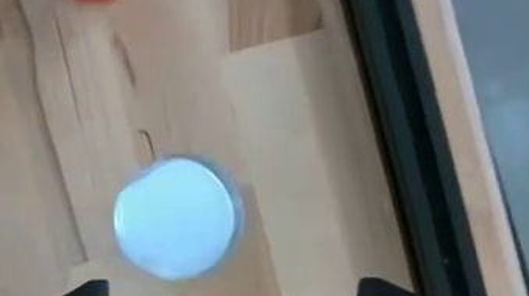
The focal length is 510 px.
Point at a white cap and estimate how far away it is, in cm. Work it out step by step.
Pixel: (180, 209)
Edge pixels: (134, 264), (224, 174)
Size in the image = √((224 - 134)² + (264 - 174)²) = 127 px
Real size ≈ 2.8 cm
Distance from the camera = focal length · real size / size in the image = 510 · 2.8 / 127 = 11.2 cm
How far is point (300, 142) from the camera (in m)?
0.21
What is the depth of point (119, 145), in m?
0.21
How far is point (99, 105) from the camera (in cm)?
21.2
